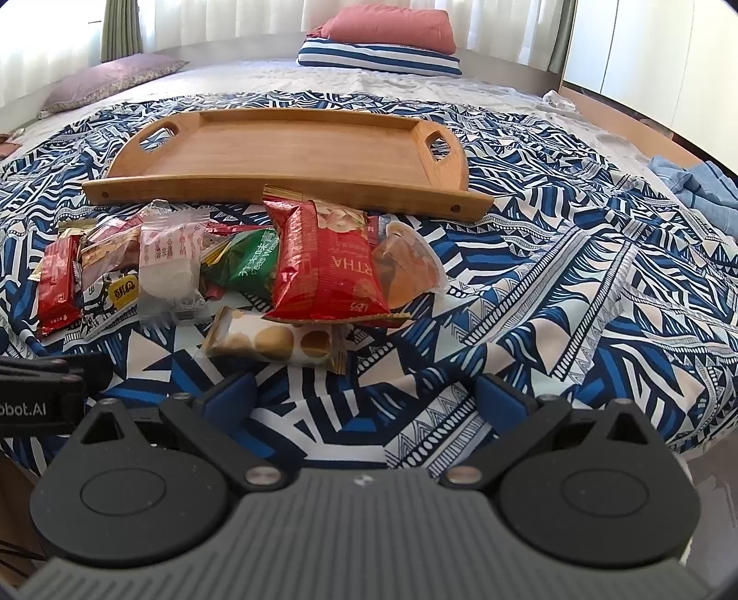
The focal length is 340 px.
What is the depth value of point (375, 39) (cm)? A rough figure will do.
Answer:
109 cm
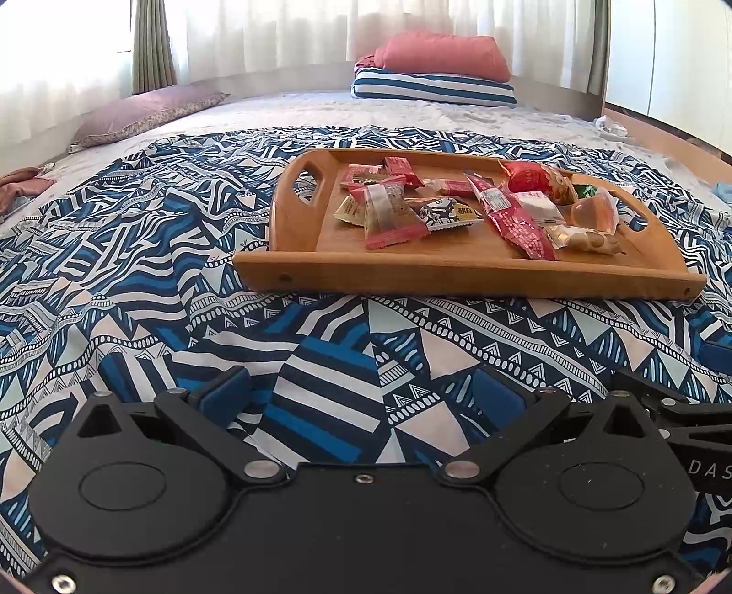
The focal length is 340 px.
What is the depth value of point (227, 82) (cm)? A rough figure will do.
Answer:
138 cm
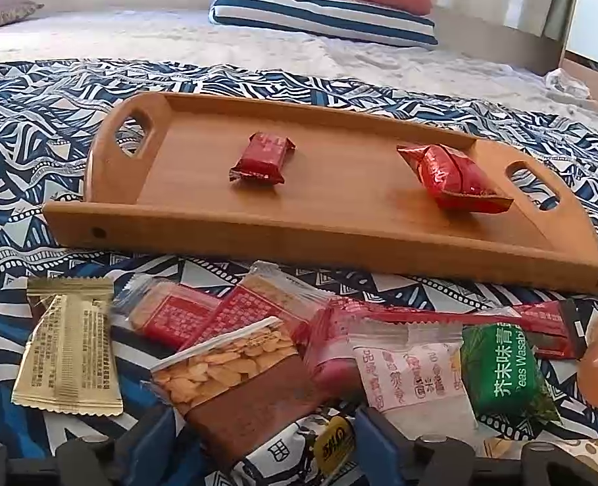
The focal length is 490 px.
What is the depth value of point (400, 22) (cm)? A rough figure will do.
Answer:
131 cm
